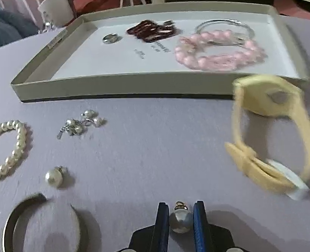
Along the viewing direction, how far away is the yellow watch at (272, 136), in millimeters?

Roughly 155 millimeters

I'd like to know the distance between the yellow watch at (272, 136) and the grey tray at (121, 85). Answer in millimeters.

Roughly 131 millimeters

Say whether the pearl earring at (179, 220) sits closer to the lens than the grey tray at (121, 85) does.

Yes

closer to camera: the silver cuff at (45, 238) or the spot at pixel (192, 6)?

The silver cuff at (45, 238)

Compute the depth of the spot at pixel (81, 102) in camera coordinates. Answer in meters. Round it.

Roughly 0.22 meters

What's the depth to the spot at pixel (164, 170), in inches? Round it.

Roughly 6 inches

